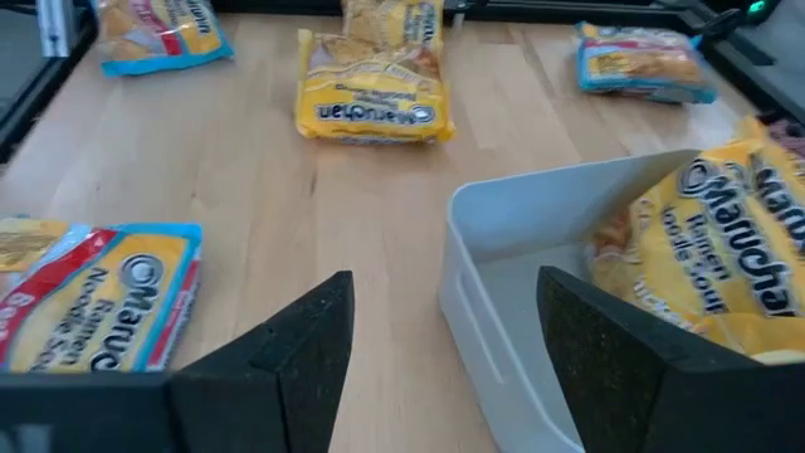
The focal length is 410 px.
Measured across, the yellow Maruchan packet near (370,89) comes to 12.9 cm.
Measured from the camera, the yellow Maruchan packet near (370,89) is 34.1 cm away.
